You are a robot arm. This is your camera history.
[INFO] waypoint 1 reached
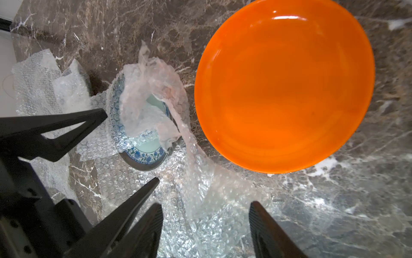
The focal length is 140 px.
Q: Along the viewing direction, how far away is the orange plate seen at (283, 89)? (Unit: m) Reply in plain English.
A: 0.141 metres or so.
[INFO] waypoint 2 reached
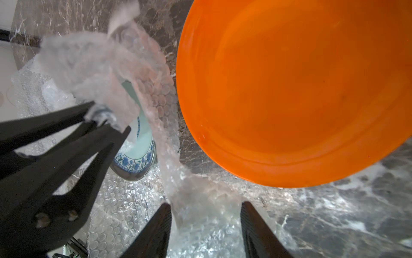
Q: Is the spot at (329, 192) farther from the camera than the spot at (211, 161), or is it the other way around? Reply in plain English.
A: The more distant is the spot at (211, 161).
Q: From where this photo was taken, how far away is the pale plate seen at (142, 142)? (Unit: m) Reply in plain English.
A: Somewhere near 0.200 metres.
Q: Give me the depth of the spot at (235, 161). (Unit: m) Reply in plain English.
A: Depth: 0.118 metres.
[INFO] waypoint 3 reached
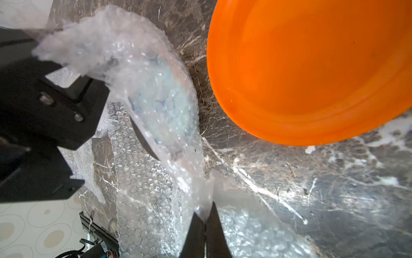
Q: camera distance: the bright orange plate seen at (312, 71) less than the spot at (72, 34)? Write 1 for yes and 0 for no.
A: 0
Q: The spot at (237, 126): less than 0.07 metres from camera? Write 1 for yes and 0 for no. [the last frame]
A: 0
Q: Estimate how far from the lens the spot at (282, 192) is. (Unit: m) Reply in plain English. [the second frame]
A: It's 0.119 metres away.
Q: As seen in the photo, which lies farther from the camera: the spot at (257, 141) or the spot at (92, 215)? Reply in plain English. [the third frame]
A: The spot at (92, 215).
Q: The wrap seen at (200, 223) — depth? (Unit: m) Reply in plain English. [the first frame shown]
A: Somewhere near 0.218 metres.
